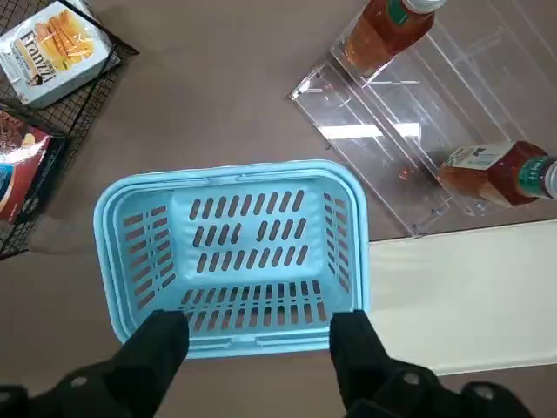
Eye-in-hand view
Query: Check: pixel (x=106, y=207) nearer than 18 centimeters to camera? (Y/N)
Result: N
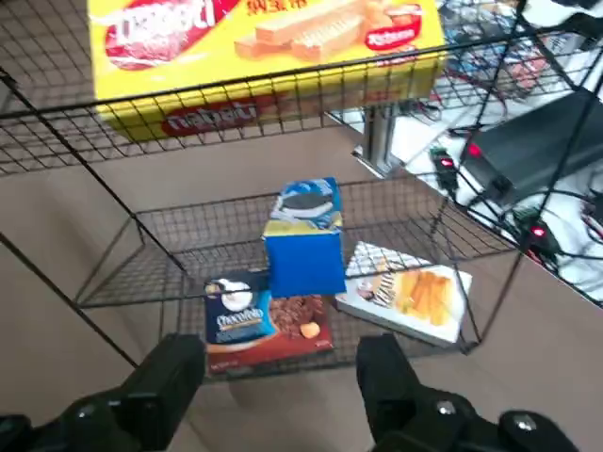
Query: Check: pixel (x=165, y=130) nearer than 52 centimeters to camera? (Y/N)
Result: Y
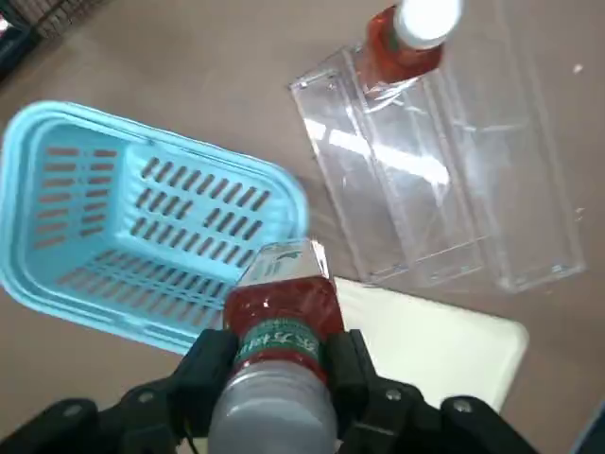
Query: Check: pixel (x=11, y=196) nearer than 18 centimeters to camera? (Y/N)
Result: N
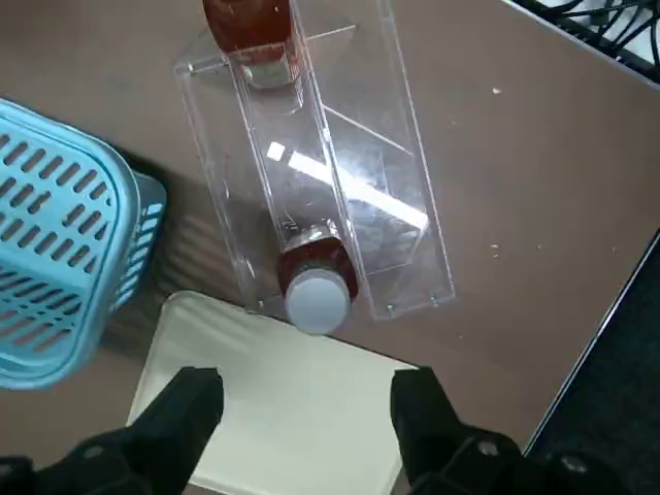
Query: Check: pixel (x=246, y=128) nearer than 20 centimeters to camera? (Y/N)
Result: N
